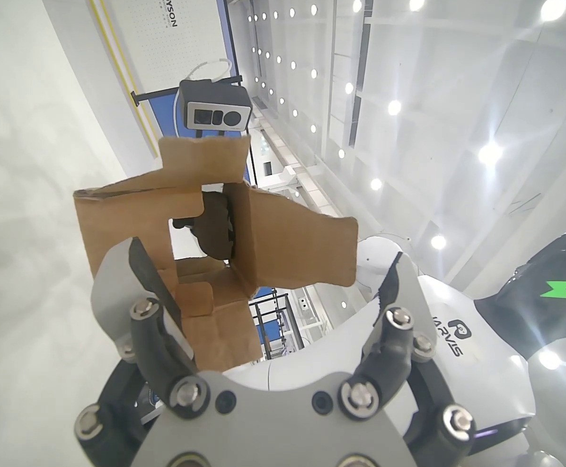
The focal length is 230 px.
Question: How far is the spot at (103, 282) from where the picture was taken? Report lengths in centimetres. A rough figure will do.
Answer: The depth is 8 centimetres.

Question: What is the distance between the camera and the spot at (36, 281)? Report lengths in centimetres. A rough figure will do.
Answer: About 21 centimetres.

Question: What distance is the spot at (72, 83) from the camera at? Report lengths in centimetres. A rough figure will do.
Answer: The depth is 35 centimetres.

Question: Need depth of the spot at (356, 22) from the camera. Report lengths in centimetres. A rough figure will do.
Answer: Depth: 428 centimetres.

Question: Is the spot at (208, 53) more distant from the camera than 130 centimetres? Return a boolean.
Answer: True

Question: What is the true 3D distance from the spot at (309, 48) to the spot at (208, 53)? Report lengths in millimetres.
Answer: Best guess: 4607 millimetres.

